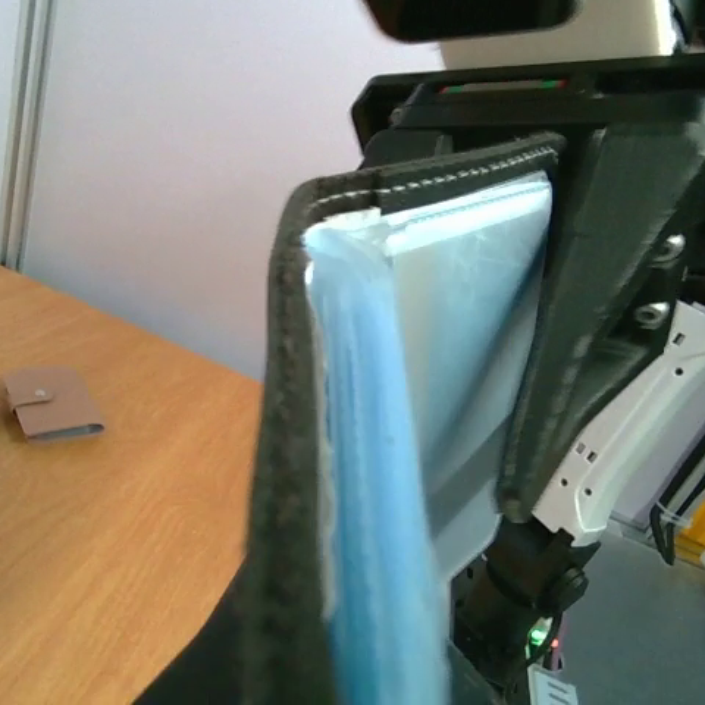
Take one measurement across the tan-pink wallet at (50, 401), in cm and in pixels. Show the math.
Real size ≈ 8.0 cm
Edge pixels: (8, 406), (91, 397)
Size in the image = √((91 − 8)² + (406 − 397)²) = 83 px
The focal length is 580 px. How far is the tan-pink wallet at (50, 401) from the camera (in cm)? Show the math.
Distance = focal length × real size ÷ size in the image = 580 × 8.0 ÷ 83 = 55.9 cm
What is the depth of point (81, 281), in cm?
86.3
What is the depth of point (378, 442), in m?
0.064
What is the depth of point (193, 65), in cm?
71.8
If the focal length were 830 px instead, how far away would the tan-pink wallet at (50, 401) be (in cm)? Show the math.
Distance = focal length × real size ÷ size in the image = 830 × 8.0 ÷ 83 = 80.0 cm
